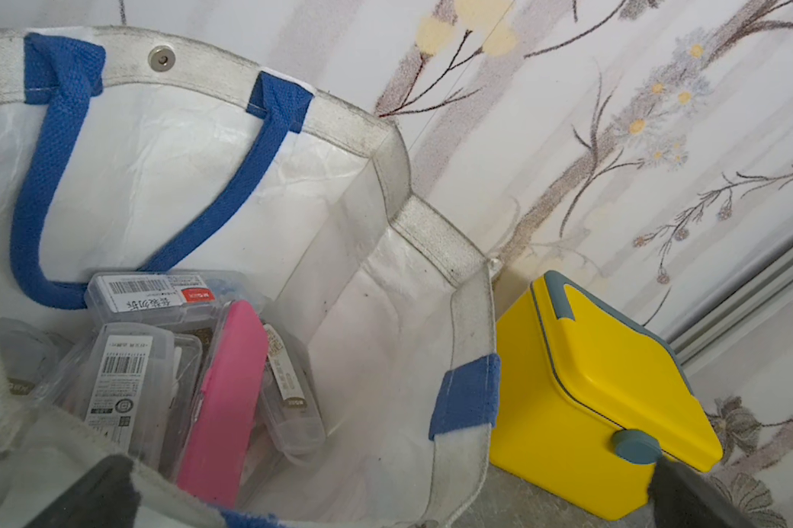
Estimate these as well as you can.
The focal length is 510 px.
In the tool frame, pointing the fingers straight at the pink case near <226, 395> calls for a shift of 102 mm left and 160 mm down.
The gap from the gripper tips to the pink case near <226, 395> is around 252 mm.
